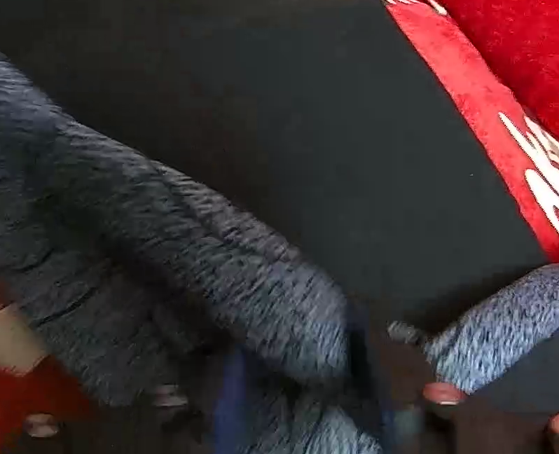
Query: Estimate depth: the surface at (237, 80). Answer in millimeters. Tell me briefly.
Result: The surface at (237, 80) is at a depth of 157 millimeters.
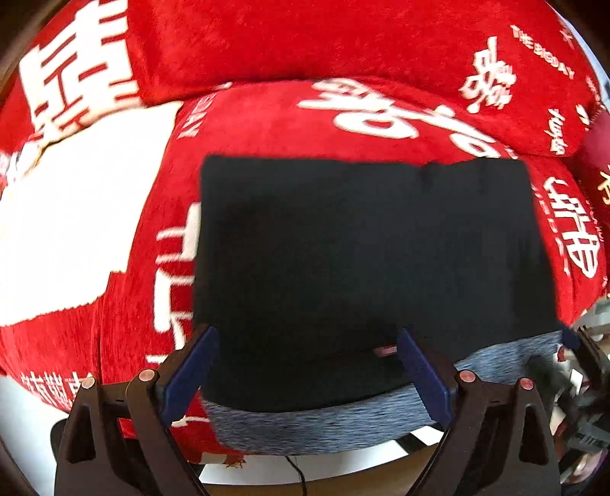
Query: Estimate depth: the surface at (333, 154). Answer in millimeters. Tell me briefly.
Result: The surface at (333, 154) is at a depth of 239 millimeters.
